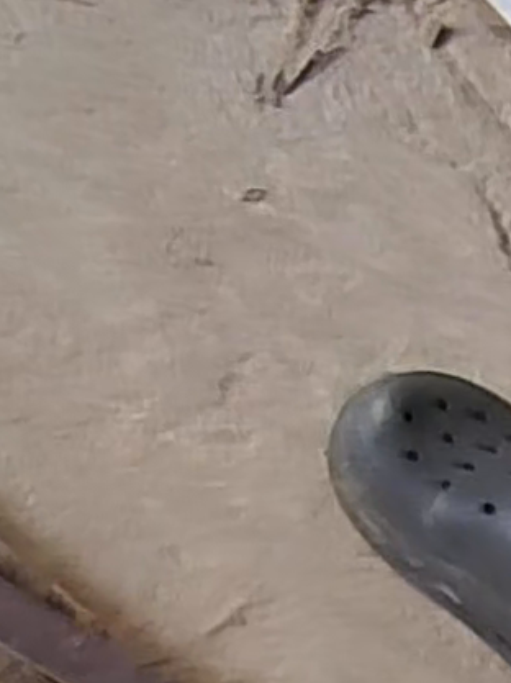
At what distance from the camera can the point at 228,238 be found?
78.3 centimetres

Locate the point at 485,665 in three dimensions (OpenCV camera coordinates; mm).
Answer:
(130, 182, 637)

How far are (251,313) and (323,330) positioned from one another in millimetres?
51

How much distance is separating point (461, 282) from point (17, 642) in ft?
1.201

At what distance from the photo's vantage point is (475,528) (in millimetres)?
591

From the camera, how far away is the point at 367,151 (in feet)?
2.710

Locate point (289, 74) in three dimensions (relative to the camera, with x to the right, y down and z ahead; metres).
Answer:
(0.026, -0.209, 0.862)

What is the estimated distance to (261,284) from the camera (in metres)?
0.766

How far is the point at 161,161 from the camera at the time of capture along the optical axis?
822 millimetres

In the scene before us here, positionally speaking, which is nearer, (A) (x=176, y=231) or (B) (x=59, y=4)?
(A) (x=176, y=231)

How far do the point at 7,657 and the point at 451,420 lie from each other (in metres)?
0.275

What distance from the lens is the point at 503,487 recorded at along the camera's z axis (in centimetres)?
59.7

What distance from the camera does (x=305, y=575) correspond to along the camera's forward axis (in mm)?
664

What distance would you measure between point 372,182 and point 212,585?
31.7cm

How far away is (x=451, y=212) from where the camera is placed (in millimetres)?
794

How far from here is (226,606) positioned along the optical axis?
0.658 m

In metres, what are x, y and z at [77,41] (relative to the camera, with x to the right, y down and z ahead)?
(-0.141, -0.239, 0.882)

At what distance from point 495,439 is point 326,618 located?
142mm

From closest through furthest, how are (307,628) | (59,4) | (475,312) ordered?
(307,628) < (475,312) < (59,4)

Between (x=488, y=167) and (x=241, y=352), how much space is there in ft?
0.776

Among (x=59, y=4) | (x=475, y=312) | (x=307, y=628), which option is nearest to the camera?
(x=307, y=628)

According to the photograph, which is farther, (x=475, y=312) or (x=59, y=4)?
(x=59, y=4)
